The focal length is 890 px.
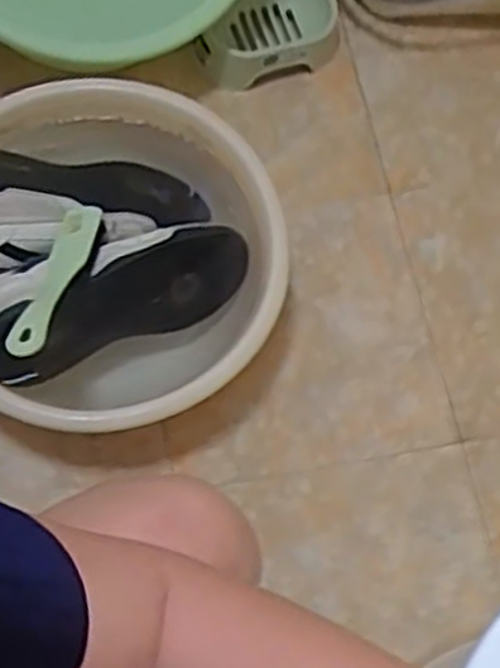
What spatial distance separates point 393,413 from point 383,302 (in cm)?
12.6

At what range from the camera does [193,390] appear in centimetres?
76.2

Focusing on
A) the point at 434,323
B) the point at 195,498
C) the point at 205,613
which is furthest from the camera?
the point at 434,323

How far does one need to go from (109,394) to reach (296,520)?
223 mm

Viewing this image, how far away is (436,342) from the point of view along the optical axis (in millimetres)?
952

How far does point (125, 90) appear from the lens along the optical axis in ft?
2.83

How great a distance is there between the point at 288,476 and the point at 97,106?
0.40 metres

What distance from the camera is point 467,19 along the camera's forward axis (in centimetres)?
106.0

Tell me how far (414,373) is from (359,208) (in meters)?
0.20

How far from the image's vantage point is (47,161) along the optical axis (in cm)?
86.5

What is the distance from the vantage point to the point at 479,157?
1.03 m

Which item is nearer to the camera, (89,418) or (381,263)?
(89,418)

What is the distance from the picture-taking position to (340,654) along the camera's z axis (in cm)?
32.0

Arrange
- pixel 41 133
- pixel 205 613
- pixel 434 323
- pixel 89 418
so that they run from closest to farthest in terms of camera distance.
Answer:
pixel 205 613, pixel 89 418, pixel 41 133, pixel 434 323

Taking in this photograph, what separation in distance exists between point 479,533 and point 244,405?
0.26 m

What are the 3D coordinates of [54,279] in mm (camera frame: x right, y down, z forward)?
(-159, -43, 724)

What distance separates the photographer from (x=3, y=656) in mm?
303

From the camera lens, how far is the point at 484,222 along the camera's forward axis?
3.278 ft

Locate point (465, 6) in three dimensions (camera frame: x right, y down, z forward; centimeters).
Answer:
(23.8, -36.1, 103.1)

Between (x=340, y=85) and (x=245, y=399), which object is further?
(x=340, y=85)

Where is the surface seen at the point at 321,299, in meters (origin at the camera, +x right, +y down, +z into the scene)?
(0.076, -0.035, 0.959)

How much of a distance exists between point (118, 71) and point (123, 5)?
0.442 feet

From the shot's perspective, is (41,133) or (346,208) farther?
(346,208)
